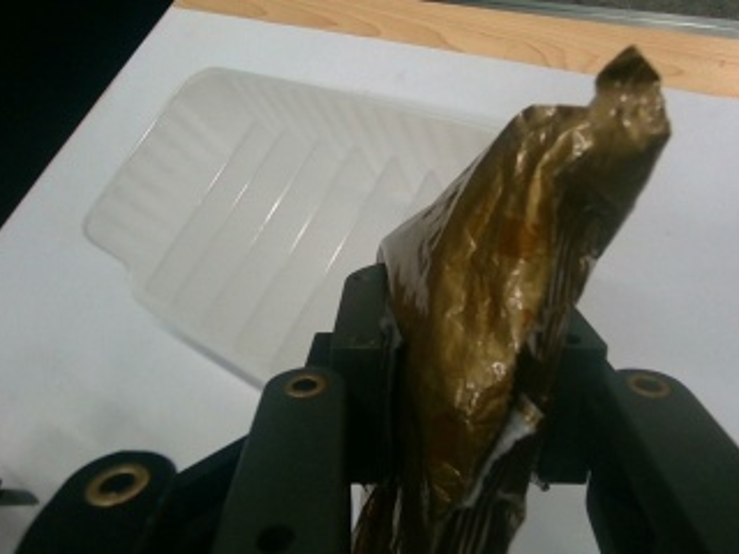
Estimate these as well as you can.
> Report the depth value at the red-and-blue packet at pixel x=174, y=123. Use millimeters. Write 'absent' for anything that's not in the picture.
absent
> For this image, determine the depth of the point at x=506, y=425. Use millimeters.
66 mm
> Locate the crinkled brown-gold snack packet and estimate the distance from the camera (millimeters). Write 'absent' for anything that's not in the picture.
x=511, y=287, 65 mm
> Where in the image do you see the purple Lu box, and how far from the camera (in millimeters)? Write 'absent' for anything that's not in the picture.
absent
